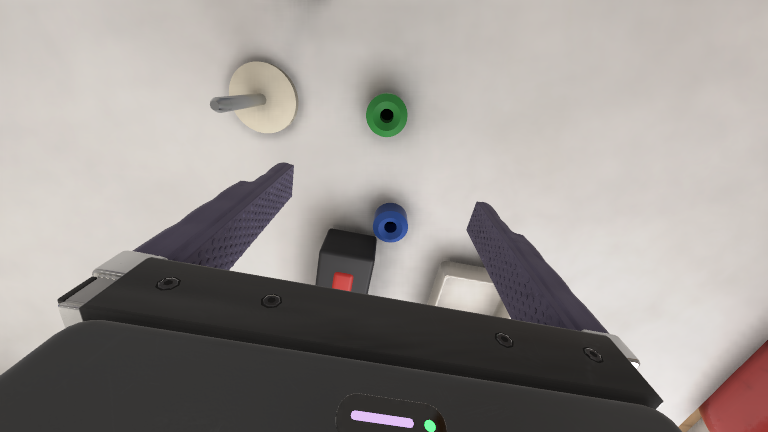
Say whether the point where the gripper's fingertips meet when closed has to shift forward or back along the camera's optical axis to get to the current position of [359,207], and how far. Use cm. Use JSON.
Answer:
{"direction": "forward", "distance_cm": 10.5}

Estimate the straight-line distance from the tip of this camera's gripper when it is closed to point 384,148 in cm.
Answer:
9.5

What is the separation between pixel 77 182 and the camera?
31.0 centimetres

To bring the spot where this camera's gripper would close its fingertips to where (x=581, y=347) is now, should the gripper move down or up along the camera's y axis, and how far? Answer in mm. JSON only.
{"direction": "down", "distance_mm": 47}

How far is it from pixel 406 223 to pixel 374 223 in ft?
0.106

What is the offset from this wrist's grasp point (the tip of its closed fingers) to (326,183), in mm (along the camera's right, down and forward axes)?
(-60, -21, 95)

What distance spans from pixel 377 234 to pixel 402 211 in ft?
0.115

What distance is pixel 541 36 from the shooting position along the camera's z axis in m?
0.243

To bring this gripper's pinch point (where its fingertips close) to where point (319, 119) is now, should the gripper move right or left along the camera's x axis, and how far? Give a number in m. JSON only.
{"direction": "left", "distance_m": 0.061}

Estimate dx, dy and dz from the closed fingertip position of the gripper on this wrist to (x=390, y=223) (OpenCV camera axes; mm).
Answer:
(7, 21, 110)

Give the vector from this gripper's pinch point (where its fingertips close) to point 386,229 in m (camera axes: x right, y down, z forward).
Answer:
(0.003, 0.026, 0.096)

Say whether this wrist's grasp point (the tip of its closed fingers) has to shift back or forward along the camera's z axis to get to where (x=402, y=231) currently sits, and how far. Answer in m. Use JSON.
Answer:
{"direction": "forward", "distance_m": 0.087}

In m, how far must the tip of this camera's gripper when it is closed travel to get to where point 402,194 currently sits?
0.100

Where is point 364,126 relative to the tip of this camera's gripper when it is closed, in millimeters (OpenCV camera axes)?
(-19, -73, 70)

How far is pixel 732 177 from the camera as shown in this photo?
289mm

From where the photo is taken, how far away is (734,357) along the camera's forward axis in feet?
1.279

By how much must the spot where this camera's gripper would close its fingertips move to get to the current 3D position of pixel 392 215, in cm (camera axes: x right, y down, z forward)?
(0.8, 1.2, 8.1)

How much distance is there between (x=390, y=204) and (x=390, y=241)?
0.127ft

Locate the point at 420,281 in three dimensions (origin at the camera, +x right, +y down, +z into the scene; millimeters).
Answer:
(44, 79, 352)

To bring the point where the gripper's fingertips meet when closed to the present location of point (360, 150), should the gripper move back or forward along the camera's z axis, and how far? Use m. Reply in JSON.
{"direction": "forward", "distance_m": 0.079}
